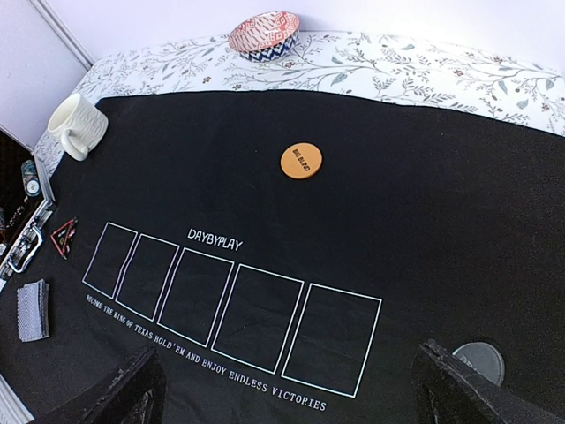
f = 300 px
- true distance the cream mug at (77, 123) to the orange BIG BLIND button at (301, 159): 15.8 in
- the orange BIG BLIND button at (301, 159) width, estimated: 1.9 in
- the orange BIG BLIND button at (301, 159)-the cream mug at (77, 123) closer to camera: the orange BIG BLIND button
